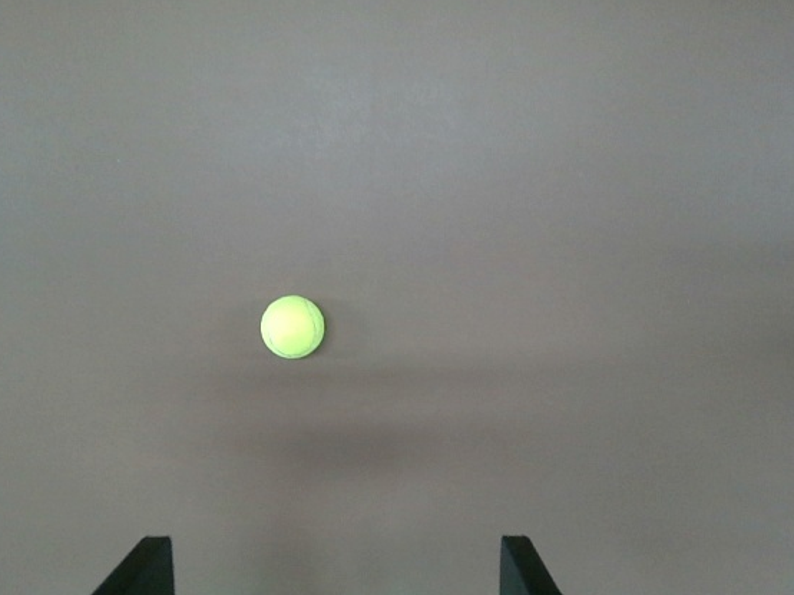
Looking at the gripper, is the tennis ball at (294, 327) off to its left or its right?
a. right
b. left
b
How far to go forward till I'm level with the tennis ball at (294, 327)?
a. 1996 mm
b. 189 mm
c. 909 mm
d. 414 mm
d
